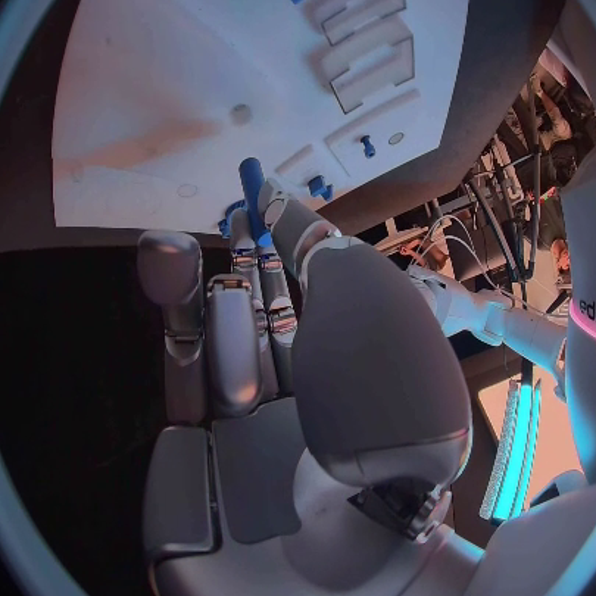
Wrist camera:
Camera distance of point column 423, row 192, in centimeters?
46.8
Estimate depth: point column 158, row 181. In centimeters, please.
15.2
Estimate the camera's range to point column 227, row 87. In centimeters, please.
10.1
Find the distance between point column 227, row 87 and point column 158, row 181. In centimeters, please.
10.4
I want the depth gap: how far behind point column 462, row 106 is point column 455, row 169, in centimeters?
20.9
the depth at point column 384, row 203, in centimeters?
47.8
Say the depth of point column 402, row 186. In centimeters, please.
39.3
